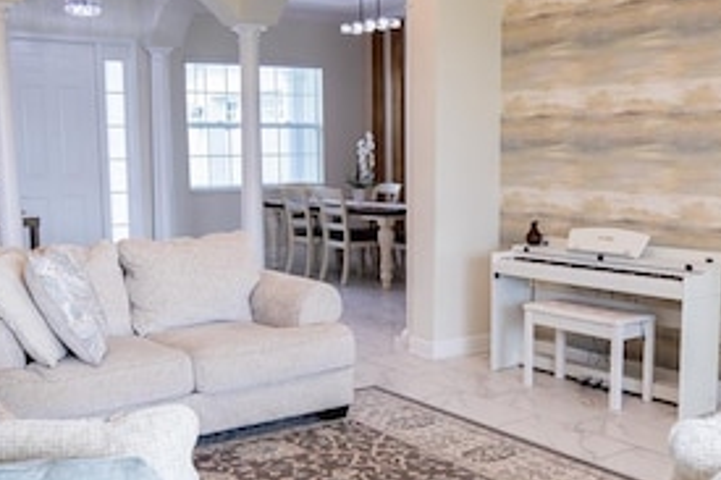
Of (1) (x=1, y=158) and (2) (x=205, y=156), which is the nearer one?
(1) (x=1, y=158)

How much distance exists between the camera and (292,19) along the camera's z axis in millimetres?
10440

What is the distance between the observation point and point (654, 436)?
3904 millimetres

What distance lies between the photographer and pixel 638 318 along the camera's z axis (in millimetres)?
4345

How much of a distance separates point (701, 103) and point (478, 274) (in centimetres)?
175

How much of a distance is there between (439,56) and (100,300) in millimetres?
2448

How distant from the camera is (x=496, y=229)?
560cm

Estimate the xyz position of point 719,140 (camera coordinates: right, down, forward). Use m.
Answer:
(1.80, -0.50, 4.32)

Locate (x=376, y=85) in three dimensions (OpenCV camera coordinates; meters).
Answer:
(0.21, -1.89, 10.85)

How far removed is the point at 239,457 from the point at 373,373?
1.52m

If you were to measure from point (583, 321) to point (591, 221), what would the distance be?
0.82m

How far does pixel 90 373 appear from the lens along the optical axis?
347 centimetres

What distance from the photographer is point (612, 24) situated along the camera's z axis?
4.80 meters

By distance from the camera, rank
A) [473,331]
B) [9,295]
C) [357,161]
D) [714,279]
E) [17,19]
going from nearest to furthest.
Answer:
[9,295]
[714,279]
[473,331]
[17,19]
[357,161]

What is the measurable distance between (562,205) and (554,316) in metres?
0.86

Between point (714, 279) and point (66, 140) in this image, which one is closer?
point (714, 279)

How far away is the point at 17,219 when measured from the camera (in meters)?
6.61

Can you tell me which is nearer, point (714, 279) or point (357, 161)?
point (714, 279)

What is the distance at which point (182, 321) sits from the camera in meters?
4.21

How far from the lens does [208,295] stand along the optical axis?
431cm

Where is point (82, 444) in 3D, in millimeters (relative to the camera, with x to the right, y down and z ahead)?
(-409, 304, 1307)

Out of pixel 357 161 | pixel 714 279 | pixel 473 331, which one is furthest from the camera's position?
pixel 357 161

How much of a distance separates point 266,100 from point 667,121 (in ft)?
21.6
